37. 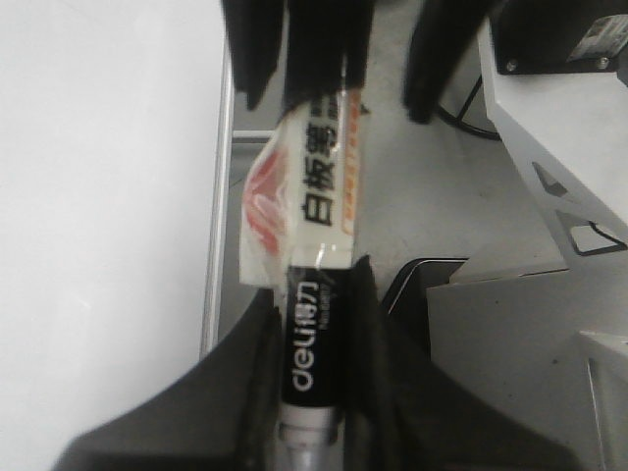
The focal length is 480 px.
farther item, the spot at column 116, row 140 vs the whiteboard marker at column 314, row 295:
the spot at column 116, row 140
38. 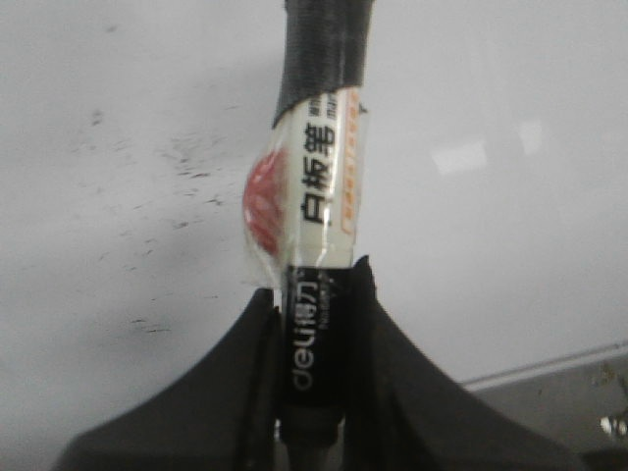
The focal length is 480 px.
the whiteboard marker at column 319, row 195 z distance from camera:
4.0 inches
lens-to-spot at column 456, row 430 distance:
2.5 inches
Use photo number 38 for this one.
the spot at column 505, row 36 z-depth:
8.3 inches
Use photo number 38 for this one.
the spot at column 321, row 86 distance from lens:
4.1 inches
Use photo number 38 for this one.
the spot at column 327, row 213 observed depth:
4.1 inches
